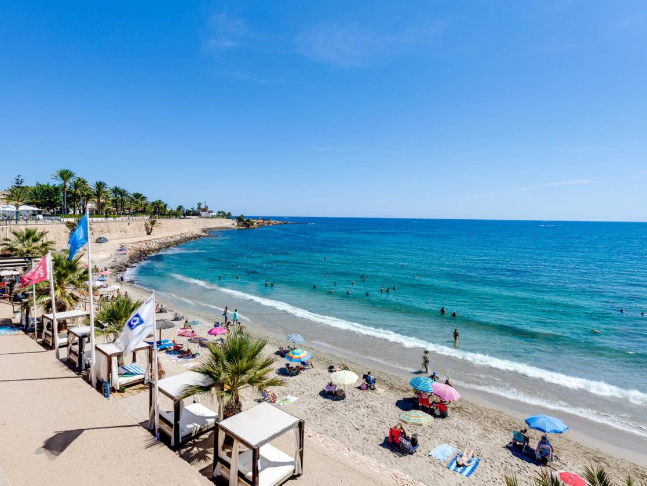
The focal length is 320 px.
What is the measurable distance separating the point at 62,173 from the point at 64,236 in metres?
12.6

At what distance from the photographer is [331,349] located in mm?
23796

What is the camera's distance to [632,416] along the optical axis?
52.5 feet

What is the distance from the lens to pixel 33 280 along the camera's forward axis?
14.7 metres

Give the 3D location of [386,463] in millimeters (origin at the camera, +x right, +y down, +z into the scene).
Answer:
(2295, 7993, 11635)

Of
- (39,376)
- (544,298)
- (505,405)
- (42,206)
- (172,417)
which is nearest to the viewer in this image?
(172,417)

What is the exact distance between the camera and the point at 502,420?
15.3 metres

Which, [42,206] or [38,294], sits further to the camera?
[42,206]

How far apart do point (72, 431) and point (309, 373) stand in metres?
11.9

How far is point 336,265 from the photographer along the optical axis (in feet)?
206

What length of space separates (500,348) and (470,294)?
16581mm

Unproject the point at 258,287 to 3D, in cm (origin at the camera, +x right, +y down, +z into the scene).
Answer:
(-882, 611, 4423)

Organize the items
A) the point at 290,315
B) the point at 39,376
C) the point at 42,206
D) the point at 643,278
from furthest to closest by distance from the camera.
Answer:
the point at 42,206 > the point at 643,278 > the point at 290,315 > the point at 39,376

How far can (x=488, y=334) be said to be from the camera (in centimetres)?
2681

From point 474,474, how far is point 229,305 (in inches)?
1122

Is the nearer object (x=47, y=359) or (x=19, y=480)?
(x=19, y=480)

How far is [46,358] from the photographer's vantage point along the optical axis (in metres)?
15.1

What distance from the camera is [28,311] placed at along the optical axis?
60.3 feet

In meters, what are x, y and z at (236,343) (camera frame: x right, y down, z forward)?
(-2.72, 3.15, 10.18)

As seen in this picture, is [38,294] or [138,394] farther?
[38,294]

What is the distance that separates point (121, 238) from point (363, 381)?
76061mm

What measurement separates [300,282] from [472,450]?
35.5 metres

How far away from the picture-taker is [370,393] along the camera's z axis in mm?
17187
